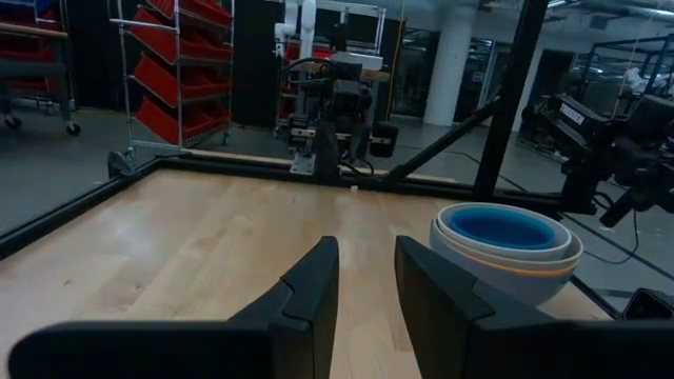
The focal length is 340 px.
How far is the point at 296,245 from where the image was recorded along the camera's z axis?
50.0 cm

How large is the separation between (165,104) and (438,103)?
3.917 meters

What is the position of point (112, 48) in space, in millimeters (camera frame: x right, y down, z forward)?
(-2817, -1785, 4176)

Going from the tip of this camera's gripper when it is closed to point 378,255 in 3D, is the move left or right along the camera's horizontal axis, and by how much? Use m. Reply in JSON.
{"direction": "right", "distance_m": 0.048}

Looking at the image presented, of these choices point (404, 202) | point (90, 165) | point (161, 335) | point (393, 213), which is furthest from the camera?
point (90, 165)

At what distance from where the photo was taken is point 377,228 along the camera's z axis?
23.25 inches

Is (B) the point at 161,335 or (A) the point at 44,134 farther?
(A) the point at 44,134

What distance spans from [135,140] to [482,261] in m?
3.611

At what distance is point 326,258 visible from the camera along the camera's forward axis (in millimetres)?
87

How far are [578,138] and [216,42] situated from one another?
364.4 cm

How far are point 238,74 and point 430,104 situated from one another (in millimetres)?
2912

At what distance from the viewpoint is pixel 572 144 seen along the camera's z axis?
788 millimetres

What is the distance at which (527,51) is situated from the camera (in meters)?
0.676

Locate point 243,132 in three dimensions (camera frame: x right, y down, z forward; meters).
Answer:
(-1.279, -0.813, 4.547)

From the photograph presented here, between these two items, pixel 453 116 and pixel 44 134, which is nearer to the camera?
pixel 44 134

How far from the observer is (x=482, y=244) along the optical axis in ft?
1.230

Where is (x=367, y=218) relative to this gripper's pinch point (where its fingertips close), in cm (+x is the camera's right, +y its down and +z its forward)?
(4.0, 2.8, 52.2)

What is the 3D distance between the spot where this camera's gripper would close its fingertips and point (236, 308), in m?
0.294

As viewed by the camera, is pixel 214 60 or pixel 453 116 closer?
pixel 214 60

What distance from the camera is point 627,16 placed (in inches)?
186.24

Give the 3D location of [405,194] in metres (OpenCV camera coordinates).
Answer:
(0.153, 0.003, 0.787)

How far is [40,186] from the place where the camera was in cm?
232.0

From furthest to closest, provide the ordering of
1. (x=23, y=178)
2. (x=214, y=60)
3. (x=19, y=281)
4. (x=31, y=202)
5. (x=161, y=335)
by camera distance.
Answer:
(x=214, y=60)
(x=23, y=178)
(x=31, y=202)
(x=19, y=281)
(x=161, y=335)

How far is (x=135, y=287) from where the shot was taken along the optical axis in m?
0.369

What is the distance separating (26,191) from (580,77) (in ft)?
21.505

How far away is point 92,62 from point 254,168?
15.582ft

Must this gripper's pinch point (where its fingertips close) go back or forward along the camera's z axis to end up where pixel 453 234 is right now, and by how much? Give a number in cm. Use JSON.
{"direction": "forward", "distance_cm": 28.9}
